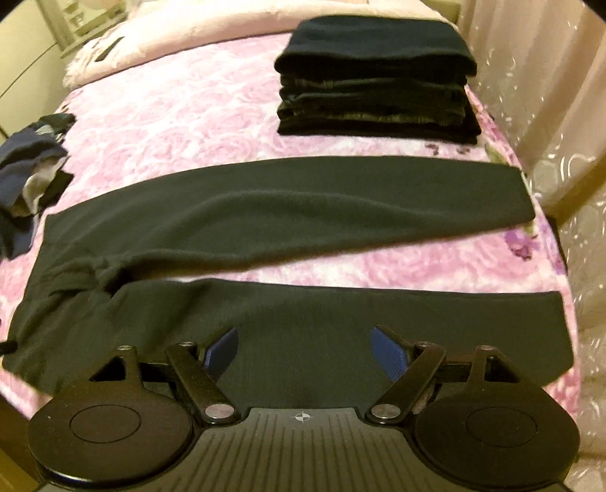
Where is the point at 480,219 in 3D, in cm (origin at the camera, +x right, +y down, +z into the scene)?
(23.6, -5.8, 31.8)

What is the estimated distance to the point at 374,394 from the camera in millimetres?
252

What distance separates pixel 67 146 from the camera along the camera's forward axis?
565 mm

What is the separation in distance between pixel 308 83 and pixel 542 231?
0.420m

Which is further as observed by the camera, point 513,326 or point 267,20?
point 267,20

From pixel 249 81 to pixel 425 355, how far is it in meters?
0.666

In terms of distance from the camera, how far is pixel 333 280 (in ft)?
1.059

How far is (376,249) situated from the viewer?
1.083 ft

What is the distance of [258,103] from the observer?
506 millimetres

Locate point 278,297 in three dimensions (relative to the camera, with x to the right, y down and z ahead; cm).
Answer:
(-2.3, 3.6, 30.7)

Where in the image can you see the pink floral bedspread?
(181, 121)

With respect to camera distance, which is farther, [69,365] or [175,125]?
[175,125]

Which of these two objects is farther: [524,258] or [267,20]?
[267,20]

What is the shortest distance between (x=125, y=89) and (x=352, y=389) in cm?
98.0

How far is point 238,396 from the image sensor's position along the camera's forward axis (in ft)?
0.862

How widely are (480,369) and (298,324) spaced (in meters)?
0.231

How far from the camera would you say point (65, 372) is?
0.284 m

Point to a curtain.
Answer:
(548, 113)

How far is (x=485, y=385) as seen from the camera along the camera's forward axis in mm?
61
